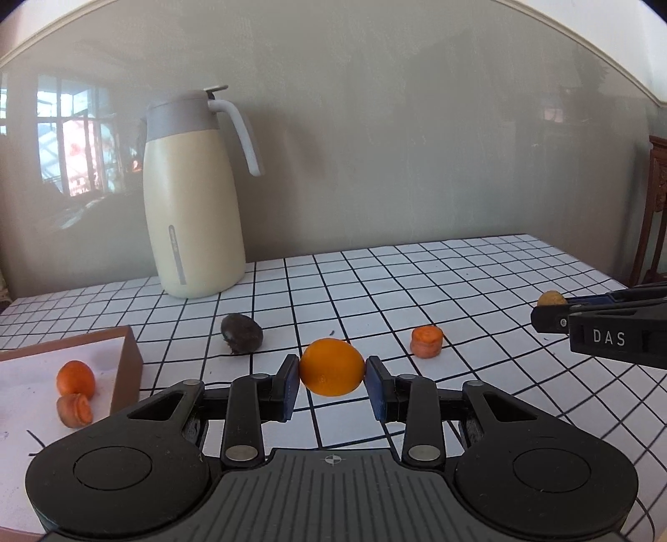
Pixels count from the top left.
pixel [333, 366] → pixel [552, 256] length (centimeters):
54.2
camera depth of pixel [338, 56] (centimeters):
41.5
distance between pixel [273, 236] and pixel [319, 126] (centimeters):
20.2
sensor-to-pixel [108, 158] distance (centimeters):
40.3
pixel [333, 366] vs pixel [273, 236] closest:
pixel [333, 366]
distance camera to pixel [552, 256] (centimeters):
47.9
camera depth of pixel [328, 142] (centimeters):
47.7
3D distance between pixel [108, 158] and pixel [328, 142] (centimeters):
39.1
